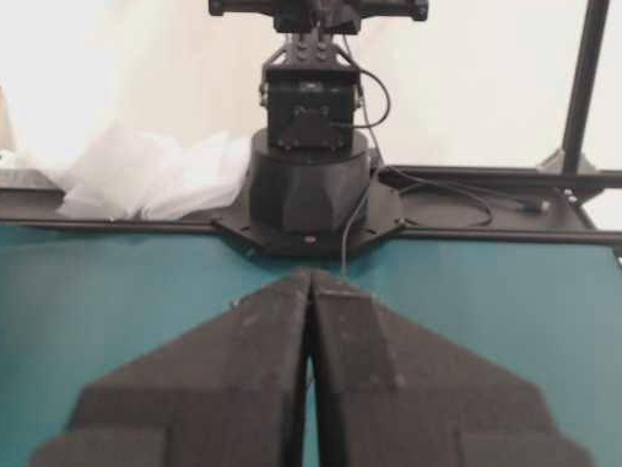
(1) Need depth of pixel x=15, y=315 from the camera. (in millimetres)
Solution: 647 millimeters
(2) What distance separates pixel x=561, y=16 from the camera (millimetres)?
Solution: 1136 millimeters
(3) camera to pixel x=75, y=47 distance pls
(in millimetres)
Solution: 1156 millimeters
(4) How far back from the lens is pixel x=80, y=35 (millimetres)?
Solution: 1146 millimeters
